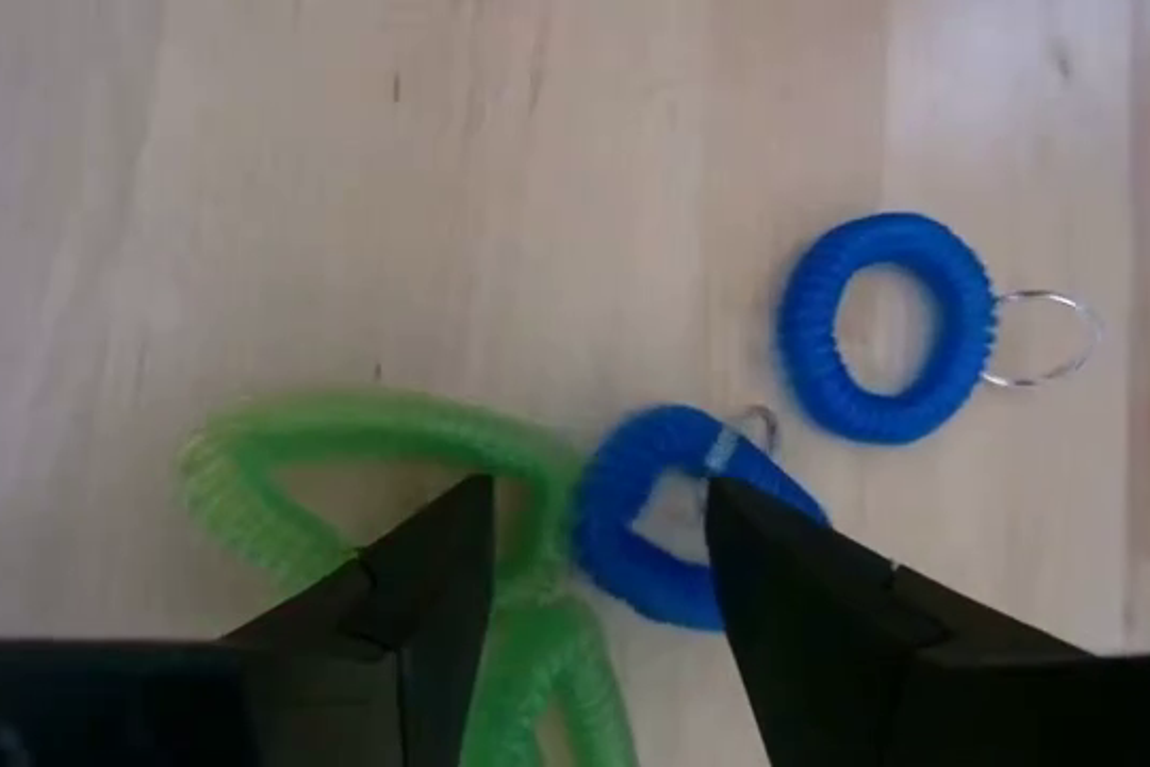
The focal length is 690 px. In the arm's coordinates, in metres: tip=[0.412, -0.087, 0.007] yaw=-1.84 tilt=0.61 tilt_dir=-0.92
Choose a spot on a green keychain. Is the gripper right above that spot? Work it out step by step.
Green keychain: pixel (546, 661)
Where the gripper would land: (592, 509)
Offset right in the image: about -0.007 m
Offset up in the image: about -0.023 m
Image right, in the arm's axes = (cos(yaw), sin(yaw)) = (cos(-1.84), sin(-1.84)) = (-0.266, -0.964)
Image up, in the arm's axes = (-sin(yaw), cos(yaw)) = (0.964, -0.266)
Move = offset right * image right + offset up * image up = -0.007 * (-0.266, -0.964) + (-0.023) * (0.964, -0.266) = (-0.020, 0.013) m
New position = tip + move = (0.412, -0.087) + (-0.020, 0.013) = (0.392, -0.074) m
Length of the move = sqrt((-0.020)^2 + 0.013^2) = 0.024 m
Lined up (within 0.02 m)? 0.024 >= 0.02, so no
